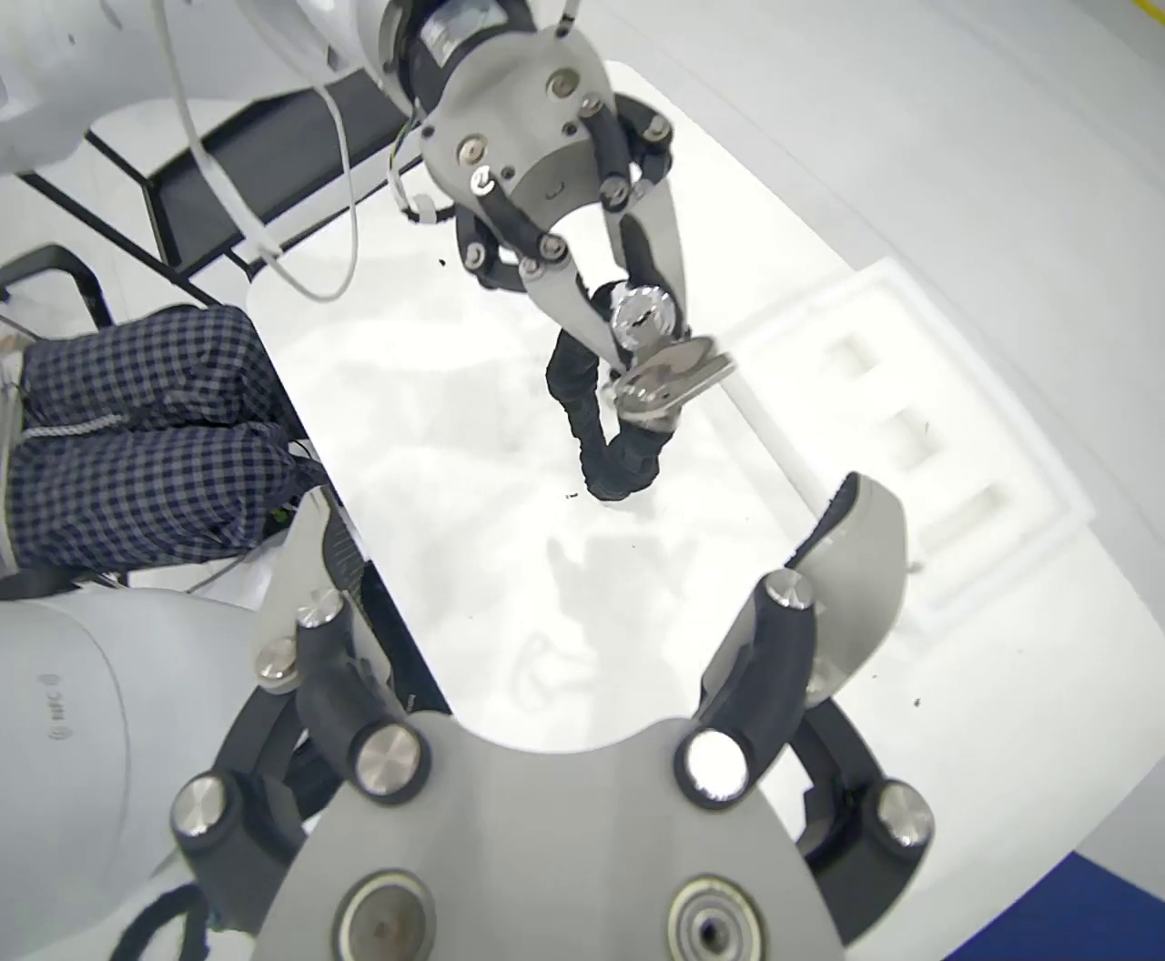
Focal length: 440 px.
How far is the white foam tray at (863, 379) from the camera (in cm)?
39.1
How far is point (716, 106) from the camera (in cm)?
126.1
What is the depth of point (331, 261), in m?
0.541
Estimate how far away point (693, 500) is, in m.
0.423
